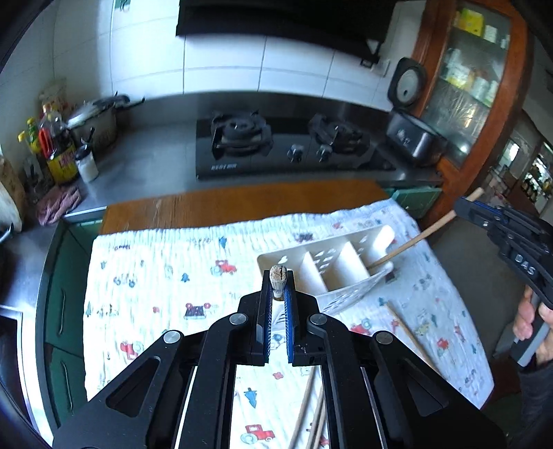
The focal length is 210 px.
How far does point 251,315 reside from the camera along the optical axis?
0.087 metres

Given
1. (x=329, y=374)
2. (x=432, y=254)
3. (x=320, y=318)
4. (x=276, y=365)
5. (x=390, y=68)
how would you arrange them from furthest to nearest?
(x=390, y=68) > (x=432, y=254) > (x=276, y=365) > (x=320, y=318) > (x=329, y=374)

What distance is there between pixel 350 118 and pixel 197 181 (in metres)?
0.917

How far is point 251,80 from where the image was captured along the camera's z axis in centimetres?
76.8

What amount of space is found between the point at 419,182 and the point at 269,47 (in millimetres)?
865

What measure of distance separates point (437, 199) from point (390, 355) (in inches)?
47.06

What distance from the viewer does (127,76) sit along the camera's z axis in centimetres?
54.1

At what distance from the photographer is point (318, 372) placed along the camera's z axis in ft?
0.835

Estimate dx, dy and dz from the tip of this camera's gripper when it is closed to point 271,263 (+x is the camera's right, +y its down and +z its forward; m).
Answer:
(-0.009, 0.010, 0.102)

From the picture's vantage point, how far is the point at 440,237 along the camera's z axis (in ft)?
3.726

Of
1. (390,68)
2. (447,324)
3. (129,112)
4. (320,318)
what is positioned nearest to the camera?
(320,318)

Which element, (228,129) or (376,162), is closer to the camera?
(228,129)

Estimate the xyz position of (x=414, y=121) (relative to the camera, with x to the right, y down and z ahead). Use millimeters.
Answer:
(649, -488, 782)

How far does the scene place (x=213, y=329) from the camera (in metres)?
0.072

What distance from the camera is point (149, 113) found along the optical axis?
2.251ft

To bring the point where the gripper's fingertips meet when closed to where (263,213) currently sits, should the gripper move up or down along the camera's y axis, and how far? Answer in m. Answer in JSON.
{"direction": "up", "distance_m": 0.056}

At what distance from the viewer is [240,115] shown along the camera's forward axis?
2.392 feet

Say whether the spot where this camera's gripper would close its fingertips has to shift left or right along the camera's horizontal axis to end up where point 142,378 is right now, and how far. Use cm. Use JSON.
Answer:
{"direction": "left", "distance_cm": 4.5}

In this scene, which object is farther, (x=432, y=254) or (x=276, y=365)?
(x=432, y=254)

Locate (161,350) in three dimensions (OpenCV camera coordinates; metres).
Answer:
(-0.041, 0.045, 0.057)

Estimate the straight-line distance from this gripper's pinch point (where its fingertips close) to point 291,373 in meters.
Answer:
0.219

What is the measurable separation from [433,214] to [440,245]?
0.420 meters

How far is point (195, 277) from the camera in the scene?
0.335 m

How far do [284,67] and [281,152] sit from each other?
458 mm

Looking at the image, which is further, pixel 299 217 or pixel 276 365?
pixel 299 217

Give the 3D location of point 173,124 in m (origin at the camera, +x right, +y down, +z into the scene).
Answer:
(-0.437, -0.410, 0.738)

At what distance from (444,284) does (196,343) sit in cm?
55.5
